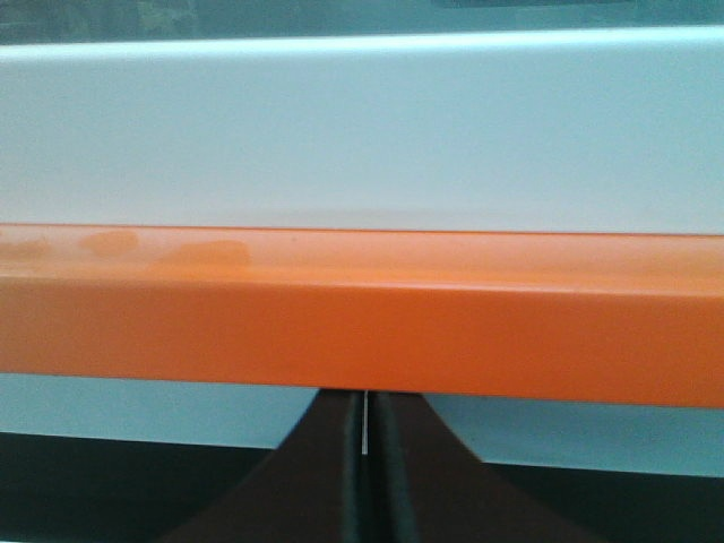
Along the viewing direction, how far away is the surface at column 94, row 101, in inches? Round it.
4 inches
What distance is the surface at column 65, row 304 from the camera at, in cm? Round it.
10 centimetres
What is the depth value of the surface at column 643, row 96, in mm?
94 millimetres
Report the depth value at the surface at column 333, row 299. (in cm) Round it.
9 centimetres
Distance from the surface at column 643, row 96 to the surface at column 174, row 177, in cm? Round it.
9 centimetres
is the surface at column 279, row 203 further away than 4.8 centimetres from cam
yes
